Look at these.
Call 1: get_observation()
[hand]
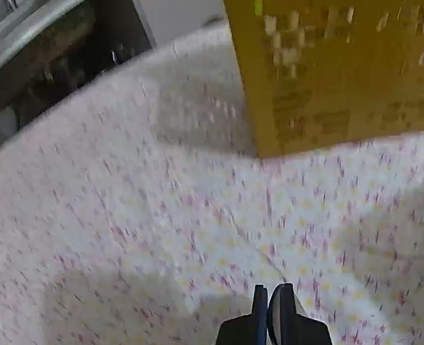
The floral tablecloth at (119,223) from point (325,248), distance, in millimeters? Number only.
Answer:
145
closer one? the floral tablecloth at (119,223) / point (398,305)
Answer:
point (398,305)
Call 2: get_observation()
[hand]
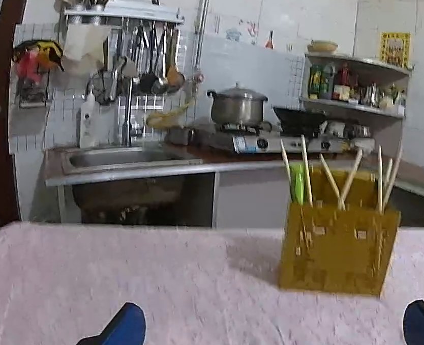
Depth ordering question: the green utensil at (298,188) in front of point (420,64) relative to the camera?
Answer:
Yes
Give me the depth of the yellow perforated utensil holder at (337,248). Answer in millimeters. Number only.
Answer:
380
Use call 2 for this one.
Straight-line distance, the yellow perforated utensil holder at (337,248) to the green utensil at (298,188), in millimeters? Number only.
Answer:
103
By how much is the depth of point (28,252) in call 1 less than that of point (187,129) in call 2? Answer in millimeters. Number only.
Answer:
1350
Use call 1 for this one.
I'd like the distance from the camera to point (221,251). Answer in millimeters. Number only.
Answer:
191
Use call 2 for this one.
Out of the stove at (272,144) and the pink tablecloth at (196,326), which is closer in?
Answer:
pink tablecloth
